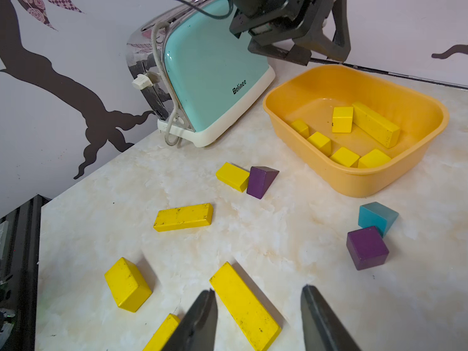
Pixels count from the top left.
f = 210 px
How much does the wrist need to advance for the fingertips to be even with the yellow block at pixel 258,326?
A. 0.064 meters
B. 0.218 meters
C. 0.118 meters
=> A. 0.064 meters
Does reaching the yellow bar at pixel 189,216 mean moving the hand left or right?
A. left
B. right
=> A. left
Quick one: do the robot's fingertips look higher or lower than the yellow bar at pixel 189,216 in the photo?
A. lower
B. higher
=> A. lower
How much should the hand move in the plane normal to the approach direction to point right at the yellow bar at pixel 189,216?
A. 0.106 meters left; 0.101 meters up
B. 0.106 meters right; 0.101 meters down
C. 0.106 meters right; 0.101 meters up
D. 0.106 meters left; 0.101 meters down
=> D. 0.106 meters left; 0.101 meters down
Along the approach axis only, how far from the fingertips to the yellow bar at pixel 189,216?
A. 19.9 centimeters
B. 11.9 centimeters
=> A. 19.9 centimeters
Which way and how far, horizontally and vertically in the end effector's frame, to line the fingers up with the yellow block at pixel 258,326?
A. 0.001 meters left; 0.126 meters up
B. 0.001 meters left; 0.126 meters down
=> B. 0.001 meters left; 0.126 meters down
